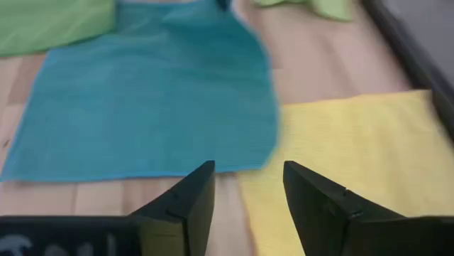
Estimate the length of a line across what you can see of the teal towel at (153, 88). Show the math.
True size ≈ 29.6 cm
Edges: (31, 96), (271, 82)
Size in the image = √((271 - 31)² + (96 - 82)²) = 240 px
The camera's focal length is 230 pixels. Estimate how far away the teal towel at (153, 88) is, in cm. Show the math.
Depth = focal length · true size / size in the image = 230 · 29.6 / 240 = 28.4 cm
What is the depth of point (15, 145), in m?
0.241
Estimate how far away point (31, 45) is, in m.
0.300
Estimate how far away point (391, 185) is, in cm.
26.0
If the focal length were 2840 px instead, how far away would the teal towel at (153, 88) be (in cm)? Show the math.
Depth = focal length · true size / size in the image = 2840 · 29.6 / 240 = 350.3 cm
